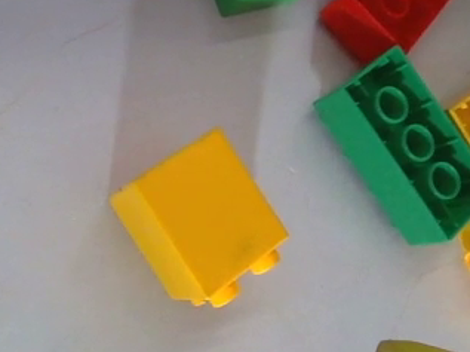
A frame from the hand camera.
right or left: where does the green block at pixel [402, 144] have to go to get to the yellow brick at pixel [199, 216]?
left
Would the yellow brick at pixel [199, 216] turn out narrow enough for fingers spreading to 100 mm?
Yes.
Starting at the yellow brick at pixel [199, 216] in the picture, would you move down or up to reach the green block at pixel [402, 144]?
up
